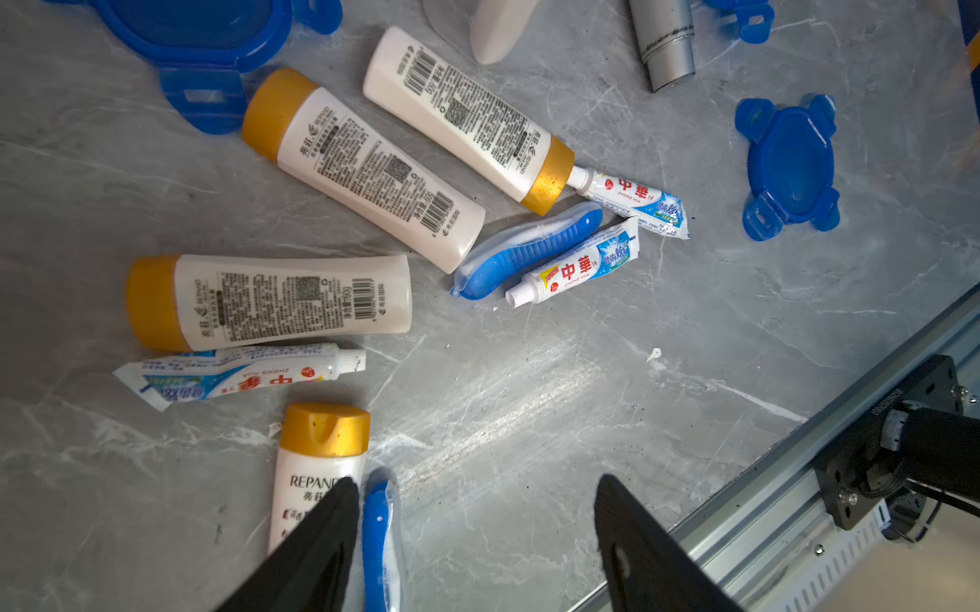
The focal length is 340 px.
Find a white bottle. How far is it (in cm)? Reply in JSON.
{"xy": [301, 126], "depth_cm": 15.9}
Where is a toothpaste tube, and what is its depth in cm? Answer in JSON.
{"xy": [189, 377], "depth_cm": 15.6}
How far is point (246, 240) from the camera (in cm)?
17.6
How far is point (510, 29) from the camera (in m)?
0.191
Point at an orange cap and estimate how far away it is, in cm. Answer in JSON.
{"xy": [151, 296], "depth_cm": 14.6}
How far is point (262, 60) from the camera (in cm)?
16.6
